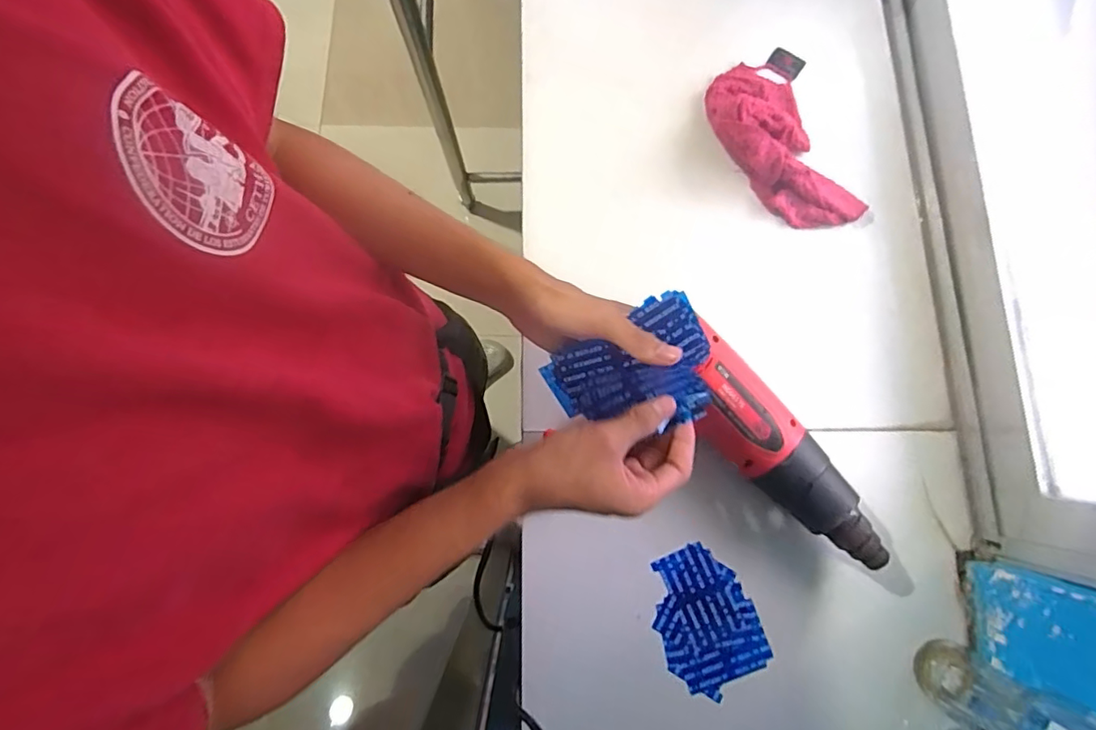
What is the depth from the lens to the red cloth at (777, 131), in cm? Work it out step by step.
Edges: (742, 63), (816, 229)
True size across the view ≈ 19.2 cm
Size in pixels = √((816 - 742)² + (229 - 63)²) = 182 px
Focal length ≈ 550 px
Depth = focal length · true size / size in pixels = 550 · 19.2 / 182 = 58.0 cm
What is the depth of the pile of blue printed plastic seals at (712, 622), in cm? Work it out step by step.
Edges: (653, 562), (721, 700)
True size across the view ≈ 14.1 cm
Size in pixels = √((721 - 653)² + (700 - 562)²) = 154 px
Depth = focal length · true size / size in pixels = 550 · 14.1 / 154 = 50.4 cm
